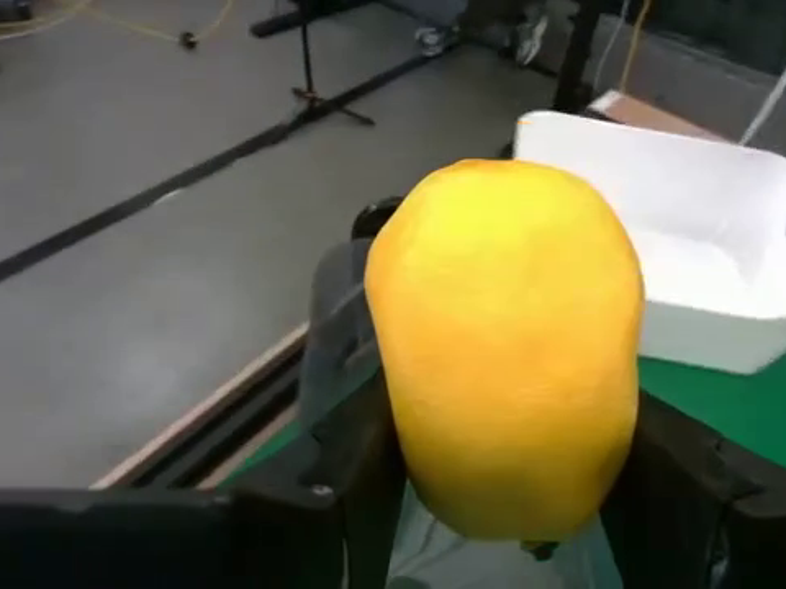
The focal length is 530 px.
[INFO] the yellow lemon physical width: 0.04 m
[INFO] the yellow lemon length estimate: 0.06 m
